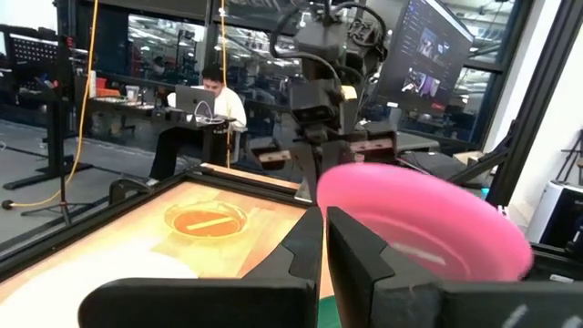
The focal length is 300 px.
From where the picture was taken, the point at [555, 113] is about 112.0 inches away.
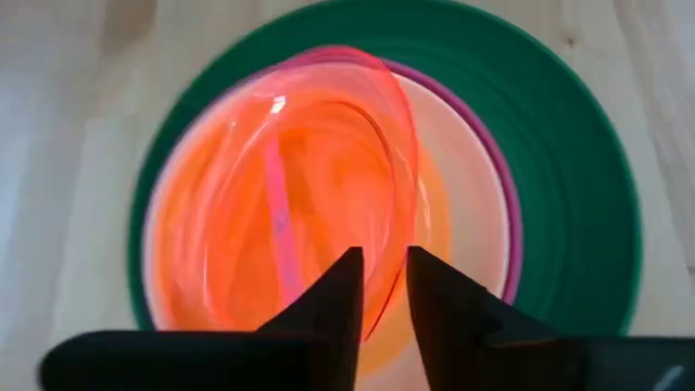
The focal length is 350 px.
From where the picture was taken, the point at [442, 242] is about 6.1 inches away.
